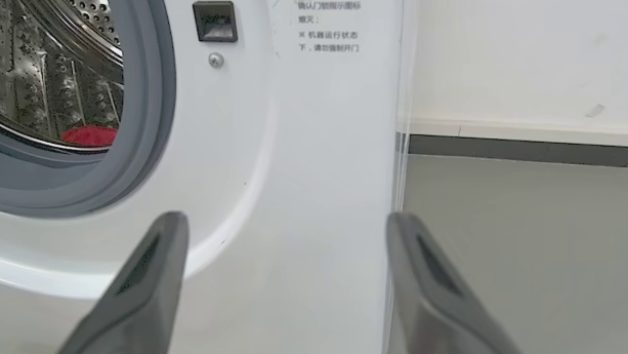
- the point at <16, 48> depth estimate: 26 inches
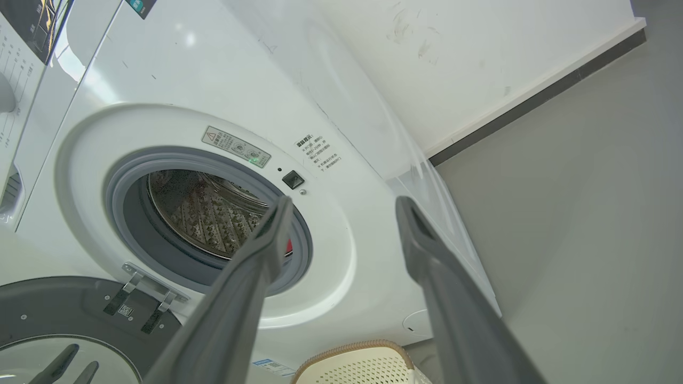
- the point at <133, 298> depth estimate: 19 inches
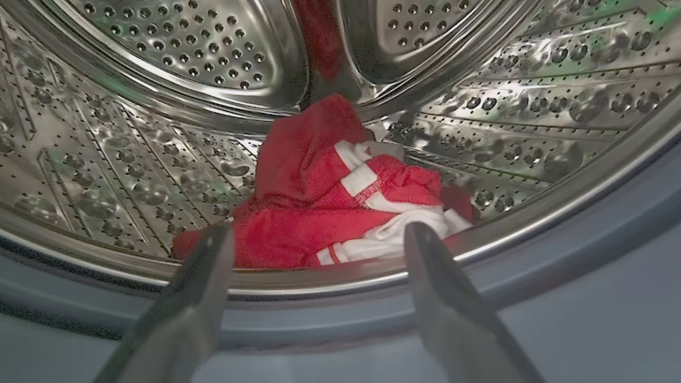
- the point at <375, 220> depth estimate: 10 inches
